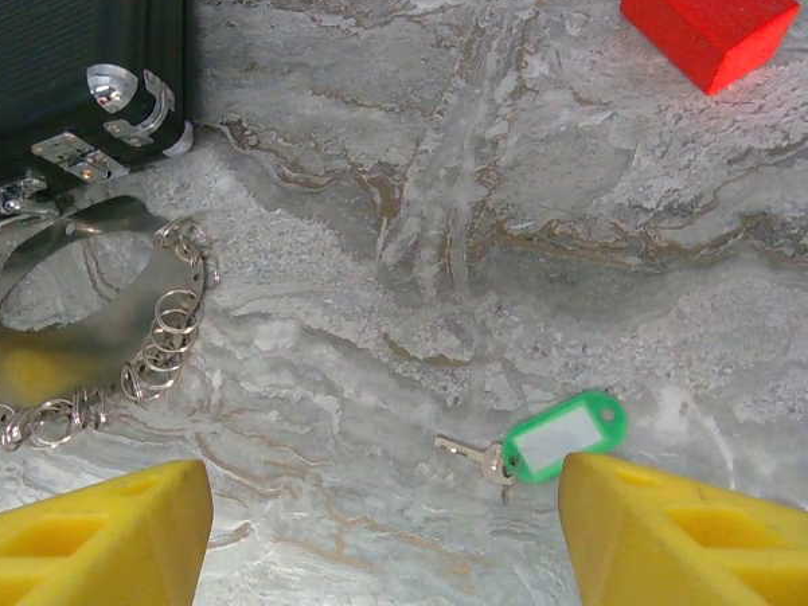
If the robot shifts sideways to the camera's right, does it go away from or toward the green key @ (588, 423)?
A) away from
B) toward
B
Were the photo printed and hung upside down on a wall, which of the red block @ (717, 18) or the green key @ (588, 423) would be seen nearer the ceiling?
A) the red block
B) the green key
B
If the red block @ (717, 18) is going to bump into the green key @ (588, 423) by moving sideways, it has to move which way in the picture, right or left?
A) left
B) right
A
After applying np.flipud to the image, which would appear higher, the red block @ (717, 18) or the green key @ (588, 423)?
A) the green key
B) the red block
A
After flipping this image so left swaps with right, is the red block @ (717, 18) on the left or right?
A) right
B) left
B
